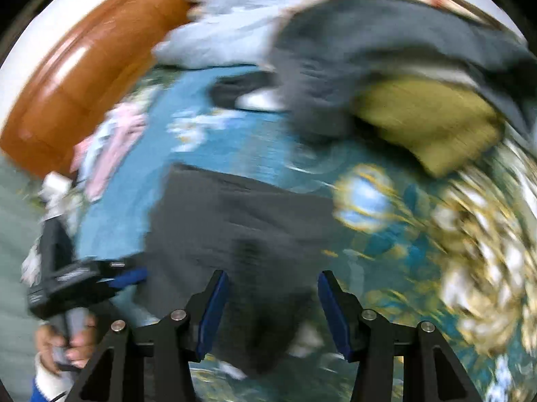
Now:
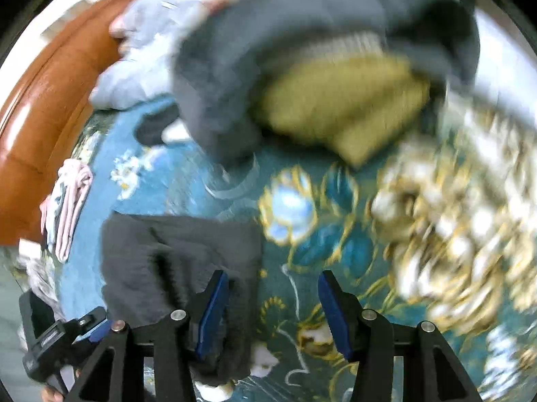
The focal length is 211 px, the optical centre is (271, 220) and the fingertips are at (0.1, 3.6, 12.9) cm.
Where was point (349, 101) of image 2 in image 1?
[439, 120]
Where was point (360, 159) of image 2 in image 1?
[435, 171]
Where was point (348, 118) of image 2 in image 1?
[434, 134]
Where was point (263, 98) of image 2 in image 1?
[364, 93]
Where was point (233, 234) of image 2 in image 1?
[307, 209]
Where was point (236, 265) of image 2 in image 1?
[301, 240]
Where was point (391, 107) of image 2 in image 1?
[469, 137]
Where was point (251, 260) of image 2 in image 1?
[318, 238]
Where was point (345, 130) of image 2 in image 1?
[429, 143]
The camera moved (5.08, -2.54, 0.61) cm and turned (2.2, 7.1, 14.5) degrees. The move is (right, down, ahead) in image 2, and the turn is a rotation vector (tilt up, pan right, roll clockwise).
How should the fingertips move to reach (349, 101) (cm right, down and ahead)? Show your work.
In image 1: (439, 120)
Lens distortion: too large to triangulate
Estimated depth ≈ 16.0 cm
Right of the camera ≈ 7.1 cm
Down from the camera ≈ -10.9 cm
From the fingertips = (right, down, depth) - fingertips = (7.1, -10.9, 16.0) - (0.1, 3.6, 12.9) = (7.0, -14.5, 3.1) cm
Would the fingertips close on that exact spot? no
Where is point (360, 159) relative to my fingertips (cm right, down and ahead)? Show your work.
In image 1: (435, 171)
Lens distortion: too large to triangulate
Estimated depth ≈ 19.1 cm
Right of the camera ≈ 8.9 cm
Down from the camera ≈ -6.2 cm
From the fingertips = (right, down, depth) - fingertips = (8.9, -6.2, 19.1) - (0.1, 3.6, 12.9) = (8.8, -9.8, 6.2) cm
Would the fingertips close on that exact spot? no
